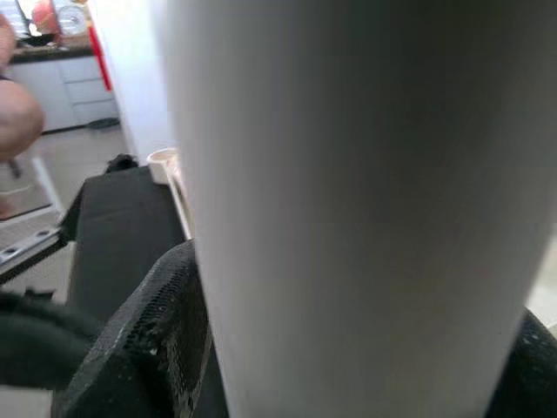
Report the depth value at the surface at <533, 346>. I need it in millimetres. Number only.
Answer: 61
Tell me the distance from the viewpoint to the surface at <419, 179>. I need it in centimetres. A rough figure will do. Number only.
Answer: 4
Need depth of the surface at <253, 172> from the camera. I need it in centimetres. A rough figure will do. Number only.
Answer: 5
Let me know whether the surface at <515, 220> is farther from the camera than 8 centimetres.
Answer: no
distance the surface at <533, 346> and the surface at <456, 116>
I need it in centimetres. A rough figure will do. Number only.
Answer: 5
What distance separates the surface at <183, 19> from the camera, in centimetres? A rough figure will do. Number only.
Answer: 5
